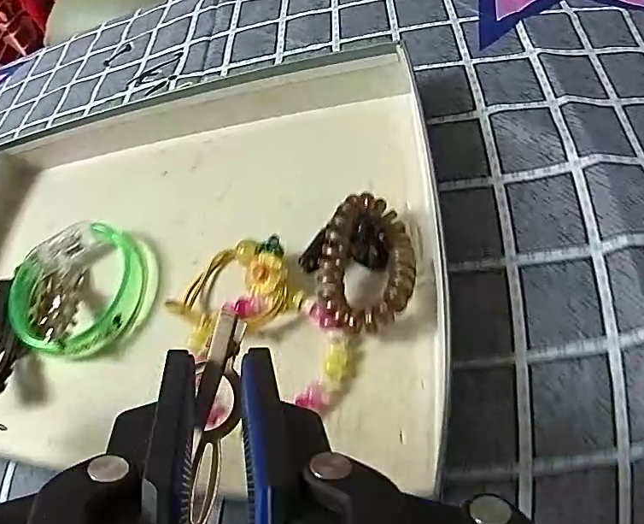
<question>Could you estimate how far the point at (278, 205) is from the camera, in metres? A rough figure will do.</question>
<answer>0.26</answer>
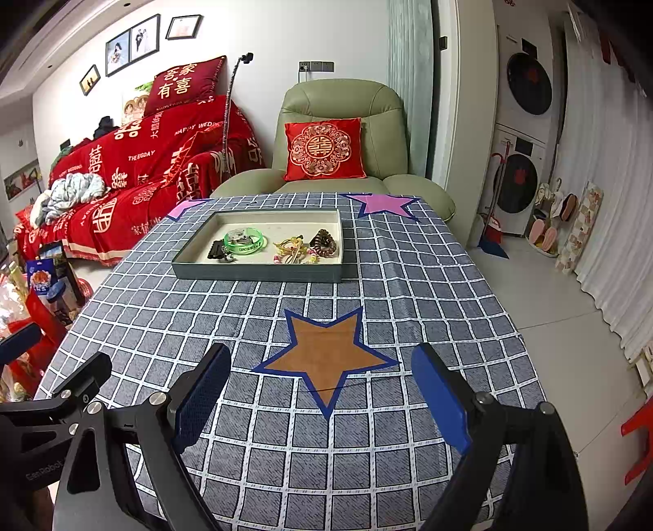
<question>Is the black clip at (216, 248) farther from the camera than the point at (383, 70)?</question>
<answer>Nope.</answer>
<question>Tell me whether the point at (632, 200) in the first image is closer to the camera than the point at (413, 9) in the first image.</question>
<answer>Yep.</answer>
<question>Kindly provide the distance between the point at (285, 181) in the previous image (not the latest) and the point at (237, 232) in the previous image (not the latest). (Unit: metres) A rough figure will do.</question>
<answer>0.04</answer>
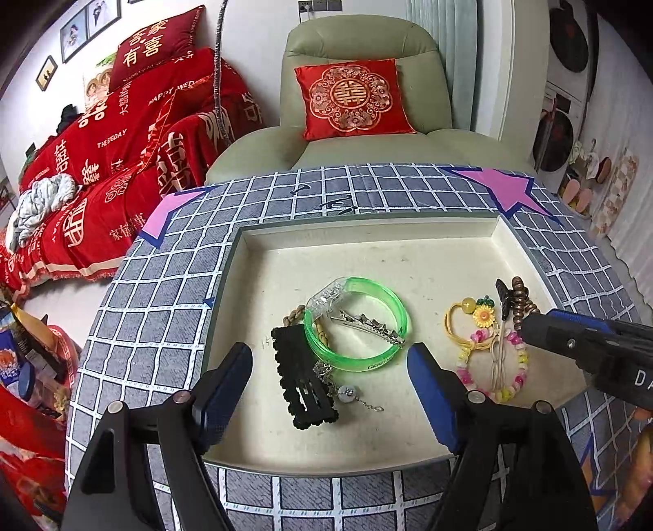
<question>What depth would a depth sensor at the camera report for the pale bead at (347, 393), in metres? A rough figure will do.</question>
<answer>0.16</answer>
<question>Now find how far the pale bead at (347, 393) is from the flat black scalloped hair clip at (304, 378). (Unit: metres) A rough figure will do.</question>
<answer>0.03</answer>
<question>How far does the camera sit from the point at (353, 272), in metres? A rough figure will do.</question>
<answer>0.23</answer>
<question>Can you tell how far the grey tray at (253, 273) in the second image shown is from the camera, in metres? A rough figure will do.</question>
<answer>0.38</answer>
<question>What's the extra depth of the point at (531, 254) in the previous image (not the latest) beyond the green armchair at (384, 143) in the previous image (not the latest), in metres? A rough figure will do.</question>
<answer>0.32</answer>
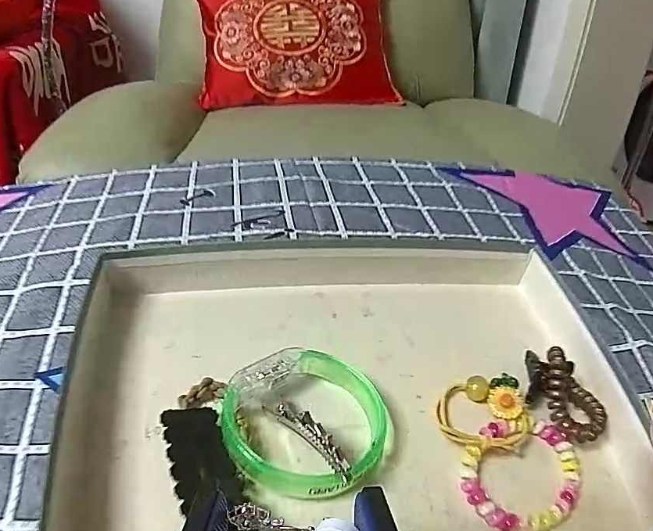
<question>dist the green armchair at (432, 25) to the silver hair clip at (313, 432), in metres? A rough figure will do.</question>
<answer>1.15</answer>
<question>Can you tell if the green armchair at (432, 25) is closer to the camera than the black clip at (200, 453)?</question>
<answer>Nope.</answer>
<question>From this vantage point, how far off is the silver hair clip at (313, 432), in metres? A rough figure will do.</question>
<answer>0.21</answer>
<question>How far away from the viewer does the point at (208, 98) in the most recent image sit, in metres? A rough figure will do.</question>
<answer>0.95</answer>
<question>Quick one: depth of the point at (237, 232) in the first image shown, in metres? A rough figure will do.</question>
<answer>0.26</answer>
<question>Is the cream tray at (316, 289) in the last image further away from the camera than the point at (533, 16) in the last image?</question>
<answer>Nope.</answer>
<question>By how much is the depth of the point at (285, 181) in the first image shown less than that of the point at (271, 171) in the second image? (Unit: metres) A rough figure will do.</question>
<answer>0.92</answer>
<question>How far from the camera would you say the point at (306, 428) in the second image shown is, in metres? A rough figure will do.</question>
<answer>0.22</answer>
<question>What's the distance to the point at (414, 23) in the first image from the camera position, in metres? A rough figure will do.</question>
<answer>0.31</answer>
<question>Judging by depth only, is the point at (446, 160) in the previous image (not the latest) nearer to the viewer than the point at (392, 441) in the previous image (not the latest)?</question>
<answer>Nope.</answer>
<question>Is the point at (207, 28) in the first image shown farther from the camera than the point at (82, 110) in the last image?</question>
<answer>Nope.</answer>
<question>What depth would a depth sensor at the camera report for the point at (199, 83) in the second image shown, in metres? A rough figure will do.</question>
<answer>1.24</answer>
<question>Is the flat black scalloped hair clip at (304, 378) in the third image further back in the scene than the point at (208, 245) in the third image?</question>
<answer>Nope.</answer>
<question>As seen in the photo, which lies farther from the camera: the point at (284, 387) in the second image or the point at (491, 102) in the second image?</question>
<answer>point at (491, 102) in the second image</answer>
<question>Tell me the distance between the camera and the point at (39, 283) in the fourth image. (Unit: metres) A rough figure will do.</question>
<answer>0.30</answer>
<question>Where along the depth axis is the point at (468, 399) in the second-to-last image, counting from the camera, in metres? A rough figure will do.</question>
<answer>0.07</answer>
